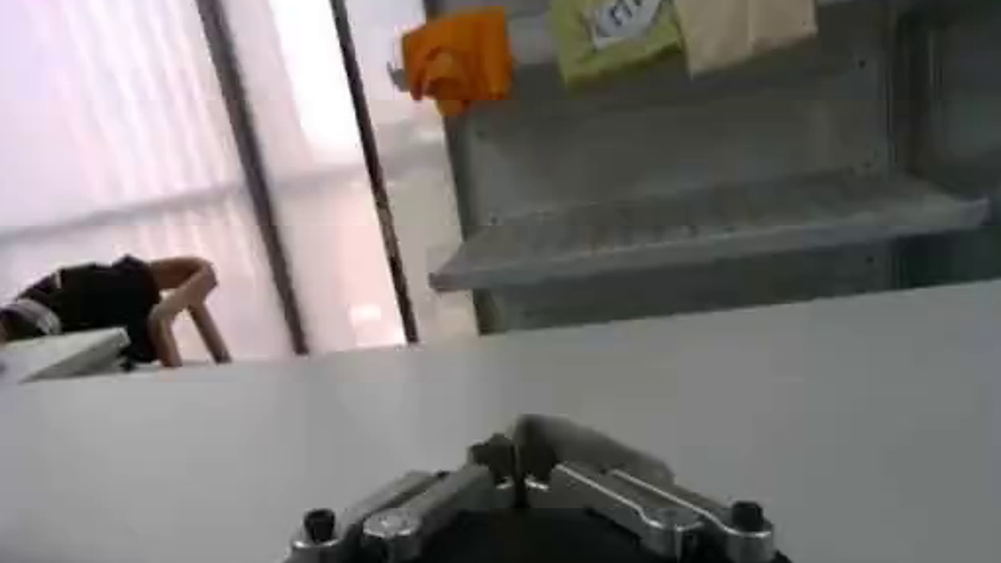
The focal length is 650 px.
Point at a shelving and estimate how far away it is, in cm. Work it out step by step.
Pixel: (727, 222)
Edge pixels: (451, 258), (950, 195)
Apparent size = sqrt((950 - 451)**2 + (258 - 195)**2) = 503 px
Real size ~ 87.1 cm
Depth = focal length * real size / apparent size = 650 * 87.1 / 503 = 112.6 cm
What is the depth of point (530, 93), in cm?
143.2
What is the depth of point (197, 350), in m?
2.07
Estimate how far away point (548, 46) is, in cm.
107.1
